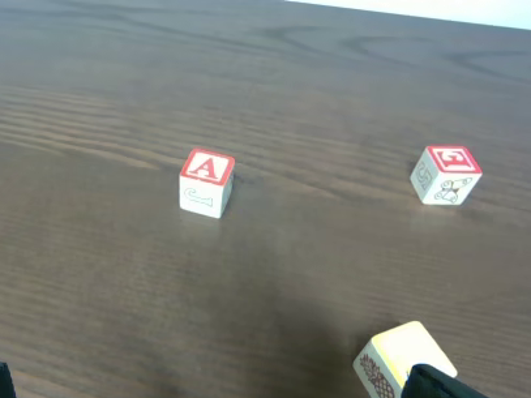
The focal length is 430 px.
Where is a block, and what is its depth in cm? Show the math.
Location: (402, 347)
Endpoints: (364, 387), (435, 343)
Apparent size = √((435 − 364)² + (387 − 343)²) = 84 px
True size ≈ 4.1 cm
Depth = focal length × true size / apparent size = 430 × 4.1 / 84 = 21.0 cm
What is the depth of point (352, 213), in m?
0.298
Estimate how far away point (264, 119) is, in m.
0.366
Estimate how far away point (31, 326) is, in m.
0.233
